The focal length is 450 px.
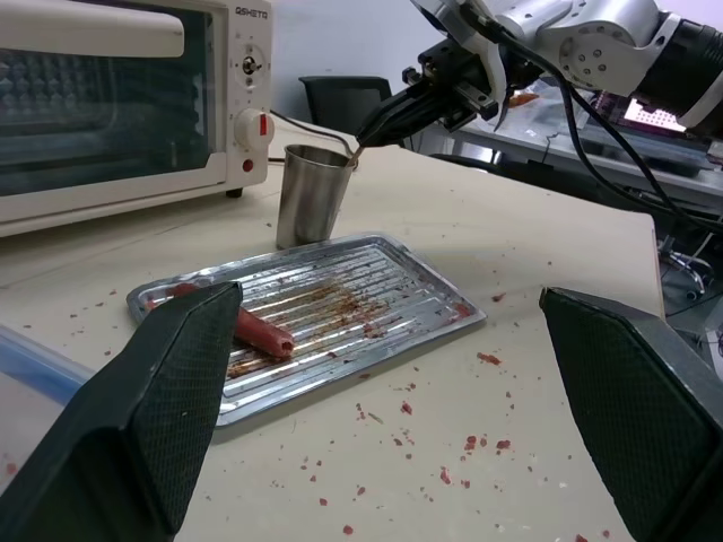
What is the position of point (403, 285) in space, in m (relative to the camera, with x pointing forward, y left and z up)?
(0.353, -0.035, -0.008)

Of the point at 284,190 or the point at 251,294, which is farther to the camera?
the point at 284,190

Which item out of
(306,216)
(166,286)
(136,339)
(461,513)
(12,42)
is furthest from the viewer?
(306,216)

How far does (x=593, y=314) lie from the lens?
0.272 feet

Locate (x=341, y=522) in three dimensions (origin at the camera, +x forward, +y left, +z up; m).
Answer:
(0.185, 0.007, -0.105)

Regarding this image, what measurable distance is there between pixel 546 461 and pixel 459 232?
29.0 centimetres

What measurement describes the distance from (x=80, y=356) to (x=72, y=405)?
0.222 m

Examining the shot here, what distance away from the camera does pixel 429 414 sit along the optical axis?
243 millimetres

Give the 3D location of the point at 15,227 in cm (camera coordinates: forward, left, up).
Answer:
(30.6, 24.1, 3.3)

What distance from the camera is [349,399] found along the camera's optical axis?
9.66 inches

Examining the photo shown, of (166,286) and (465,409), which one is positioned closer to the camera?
(465,409)

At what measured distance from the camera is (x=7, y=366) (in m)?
0.221

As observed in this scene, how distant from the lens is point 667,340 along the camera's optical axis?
0.070 m

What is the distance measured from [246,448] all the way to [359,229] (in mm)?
276

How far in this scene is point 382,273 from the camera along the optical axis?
0.363 metres

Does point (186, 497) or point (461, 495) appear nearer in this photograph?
point (186, 497)

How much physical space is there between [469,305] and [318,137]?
499 mm

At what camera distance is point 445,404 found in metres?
0.251

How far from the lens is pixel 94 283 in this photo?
308 mm

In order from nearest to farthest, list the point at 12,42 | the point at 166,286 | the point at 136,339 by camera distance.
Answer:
the point at 136,339 < the point at 12,42 < the point at 166,286

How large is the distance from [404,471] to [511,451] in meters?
0.059

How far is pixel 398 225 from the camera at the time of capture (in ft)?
1.541

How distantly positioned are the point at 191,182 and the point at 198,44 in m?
0.117
